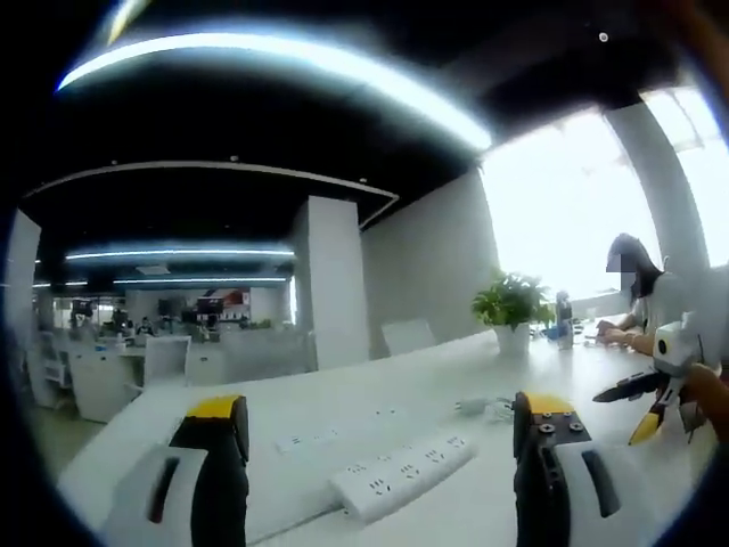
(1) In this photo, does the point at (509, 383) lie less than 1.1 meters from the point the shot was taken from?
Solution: yes
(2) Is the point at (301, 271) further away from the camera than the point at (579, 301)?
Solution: yes
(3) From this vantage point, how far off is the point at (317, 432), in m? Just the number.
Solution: 0.40
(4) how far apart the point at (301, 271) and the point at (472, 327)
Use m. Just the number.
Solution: 2.07
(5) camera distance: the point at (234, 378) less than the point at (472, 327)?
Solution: yes
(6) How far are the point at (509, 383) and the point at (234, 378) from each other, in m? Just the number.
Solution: 1.10
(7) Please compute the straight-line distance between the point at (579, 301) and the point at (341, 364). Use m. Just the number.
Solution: 2.55
